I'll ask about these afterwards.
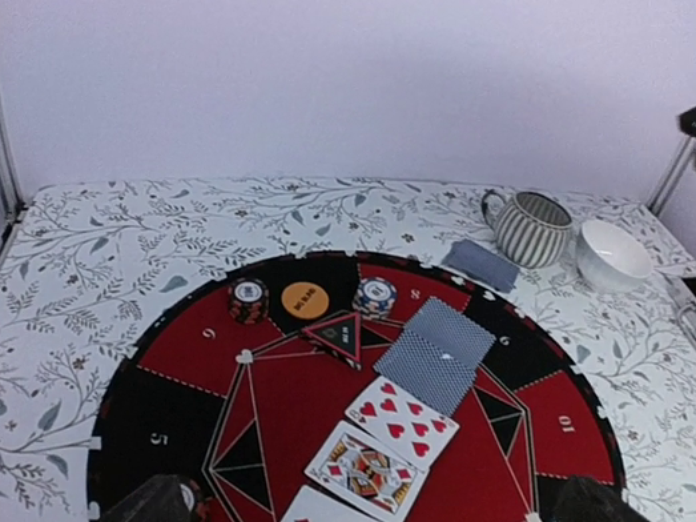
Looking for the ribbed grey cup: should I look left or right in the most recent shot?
right
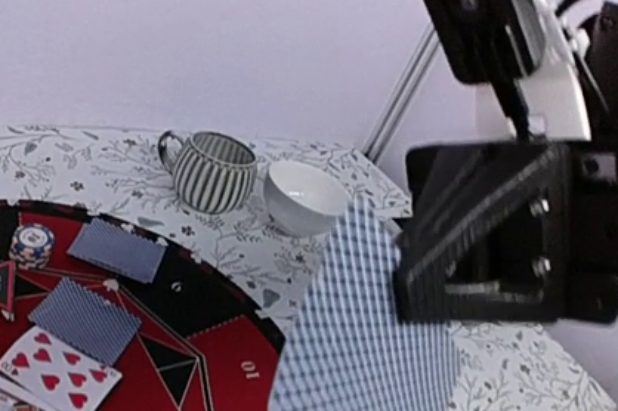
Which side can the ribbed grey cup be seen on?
left
